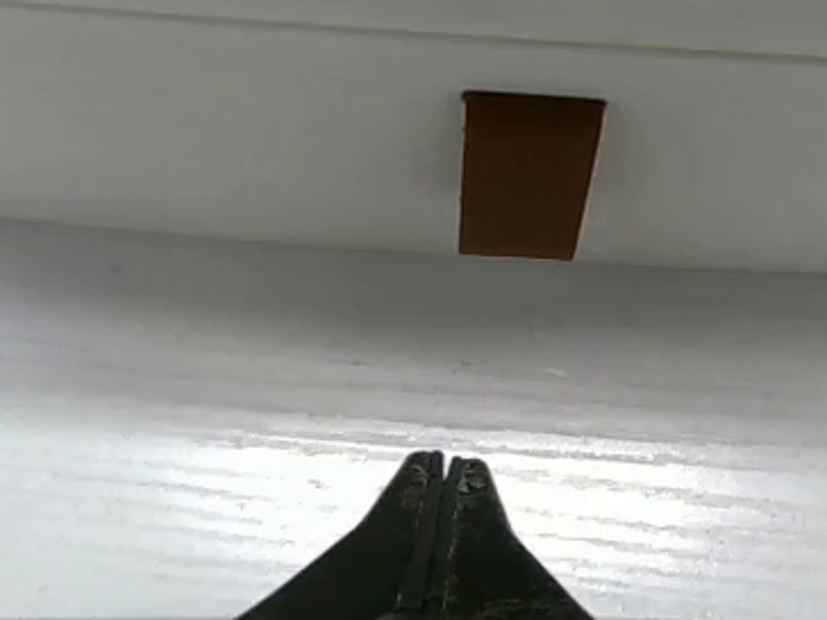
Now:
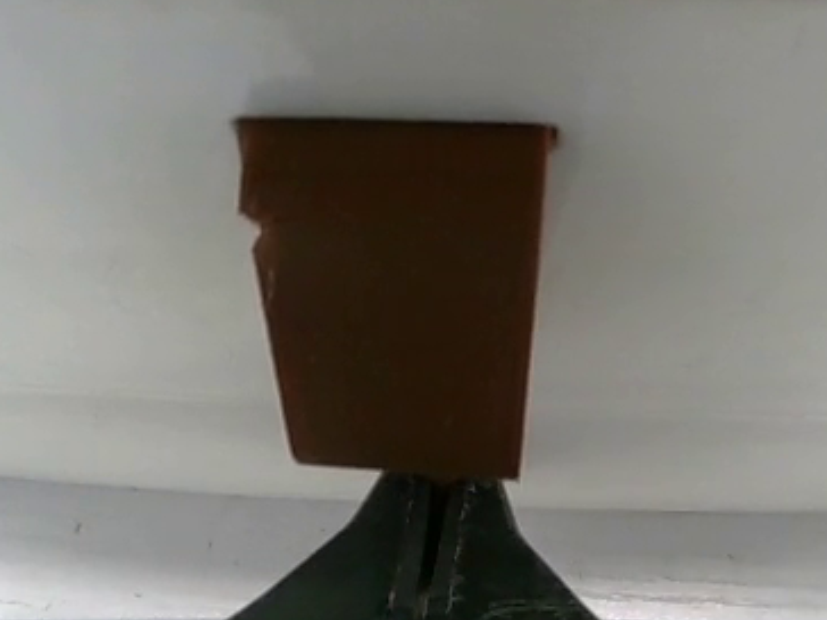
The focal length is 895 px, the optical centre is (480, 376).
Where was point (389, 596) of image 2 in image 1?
on the gripper
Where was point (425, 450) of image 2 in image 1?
moved
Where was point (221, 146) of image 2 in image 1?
out of view
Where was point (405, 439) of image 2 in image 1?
moved
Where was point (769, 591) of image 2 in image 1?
[812, 345]
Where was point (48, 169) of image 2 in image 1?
out of view
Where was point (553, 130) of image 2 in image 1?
moved
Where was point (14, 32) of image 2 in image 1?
out of view
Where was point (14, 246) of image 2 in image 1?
out of view
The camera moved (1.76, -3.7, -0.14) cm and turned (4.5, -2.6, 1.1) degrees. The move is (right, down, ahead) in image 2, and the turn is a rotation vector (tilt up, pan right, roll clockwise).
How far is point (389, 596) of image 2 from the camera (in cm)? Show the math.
Same point in image 1: it moves with the camera, so can't triangulate
Depth ≈ 8.7 cm
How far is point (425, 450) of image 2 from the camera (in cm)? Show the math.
Same point in image 1: it moved, so can't triangulate
Depth ≈ 7.4 cm
